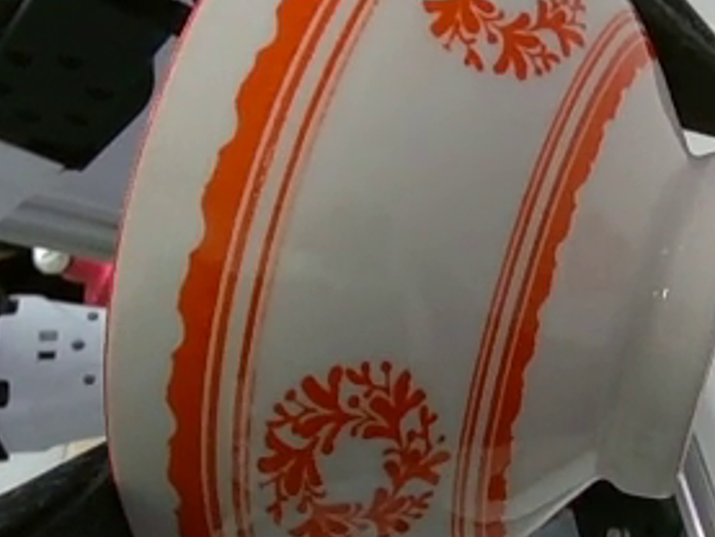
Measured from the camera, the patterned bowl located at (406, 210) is 10.6 cm away.
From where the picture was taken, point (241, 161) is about 10.5 cm away.
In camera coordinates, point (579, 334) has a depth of 11.6 cm.
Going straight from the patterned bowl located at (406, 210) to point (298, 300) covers 1.4 cm.
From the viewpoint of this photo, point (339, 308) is 10.6 cm away.
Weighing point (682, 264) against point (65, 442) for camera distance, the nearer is point (682, 264).
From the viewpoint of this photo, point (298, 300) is 10.6 cm away.
